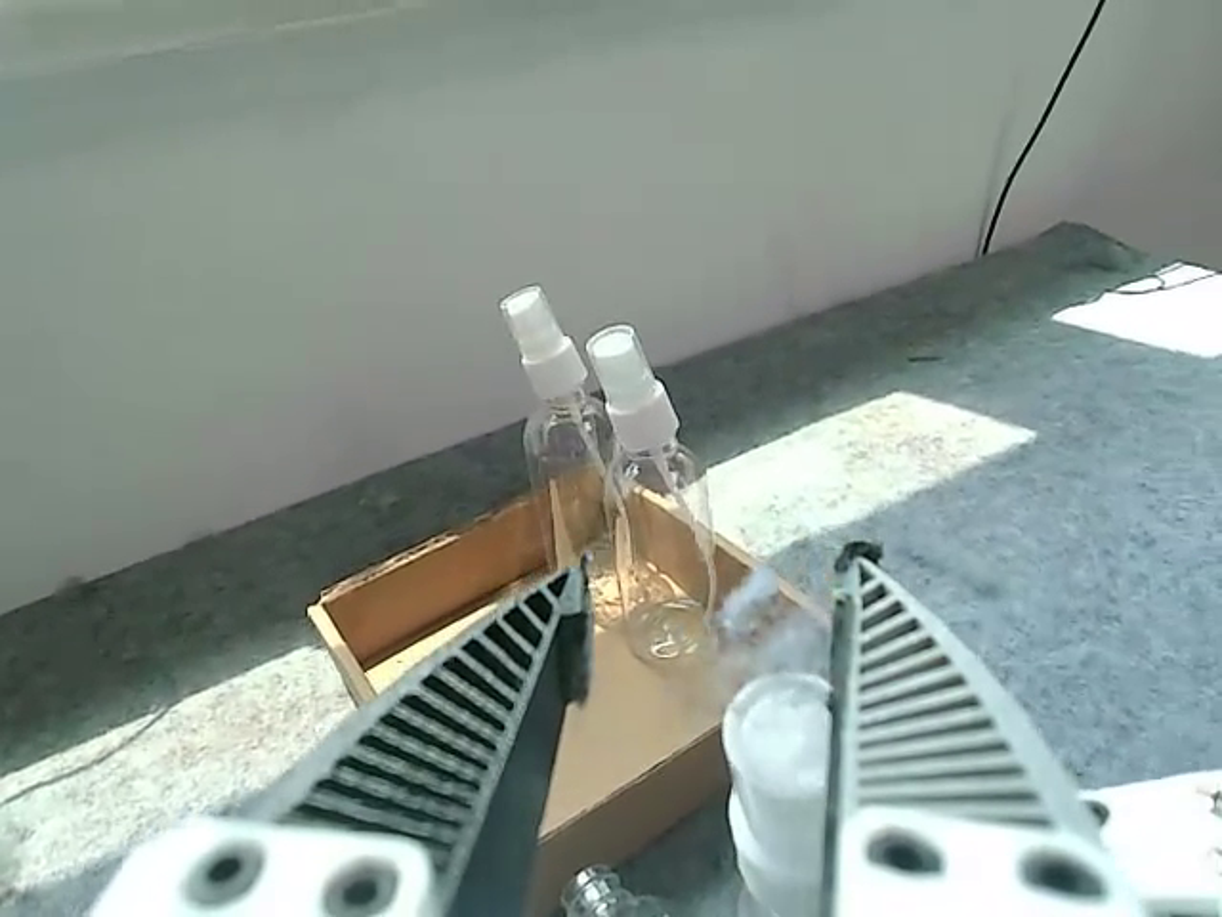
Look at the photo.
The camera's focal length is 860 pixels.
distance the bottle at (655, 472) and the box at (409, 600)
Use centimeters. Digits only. 13.9
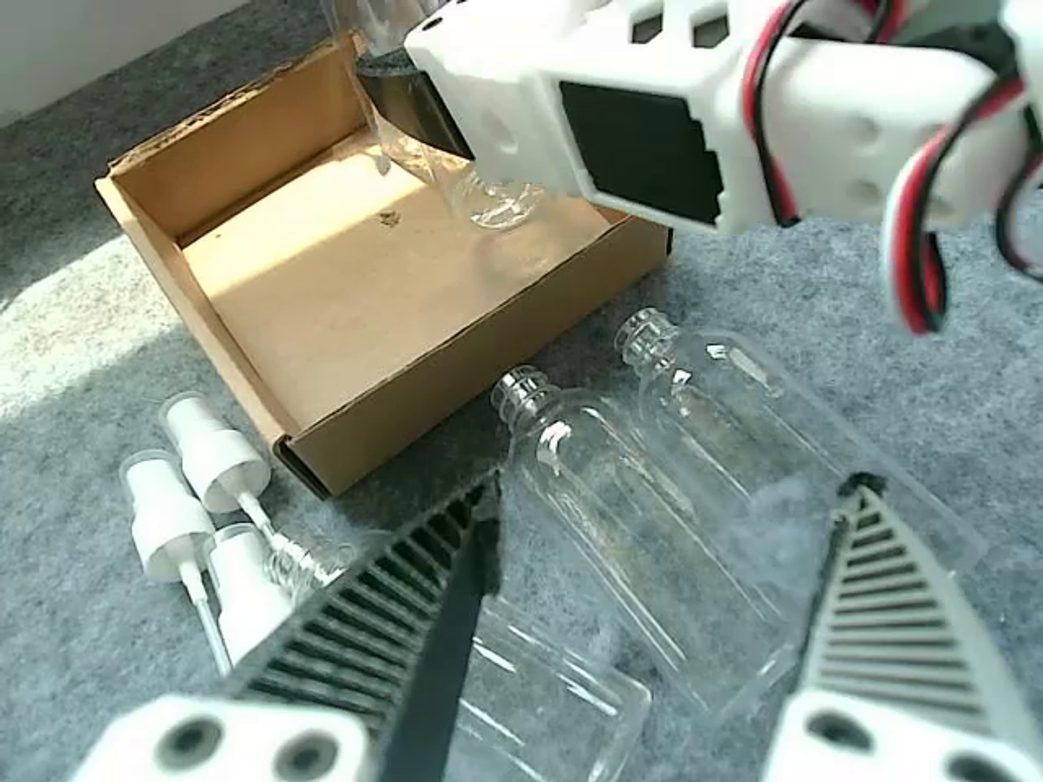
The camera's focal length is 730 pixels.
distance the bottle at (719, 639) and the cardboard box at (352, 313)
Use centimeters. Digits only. 17.0
